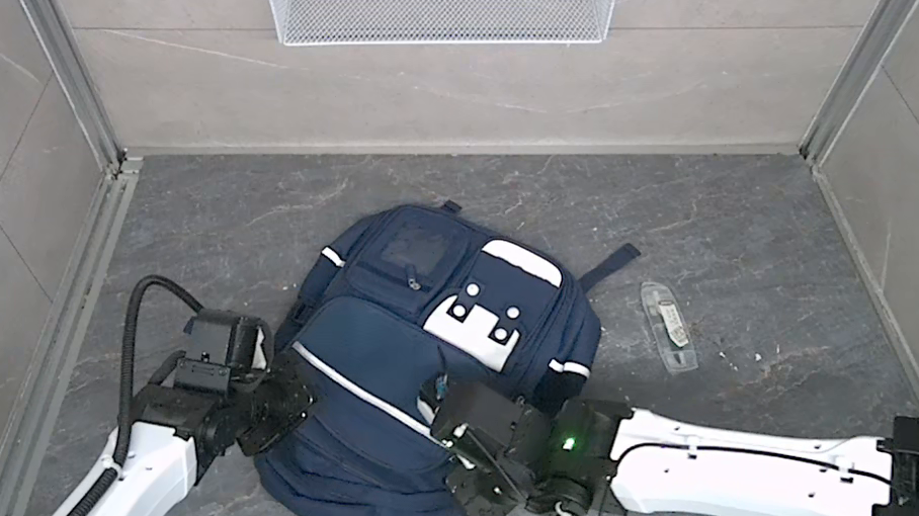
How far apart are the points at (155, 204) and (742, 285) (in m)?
0.903
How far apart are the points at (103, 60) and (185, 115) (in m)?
0.148
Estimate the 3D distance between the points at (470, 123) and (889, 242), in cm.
66.4
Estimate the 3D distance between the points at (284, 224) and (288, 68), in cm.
24.3
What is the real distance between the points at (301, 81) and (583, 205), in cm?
48.6
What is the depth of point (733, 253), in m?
1.110
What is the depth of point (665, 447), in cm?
51.2
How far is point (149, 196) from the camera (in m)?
1.176
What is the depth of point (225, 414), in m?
0.623
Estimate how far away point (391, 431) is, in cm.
83.0
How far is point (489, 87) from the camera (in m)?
1.168
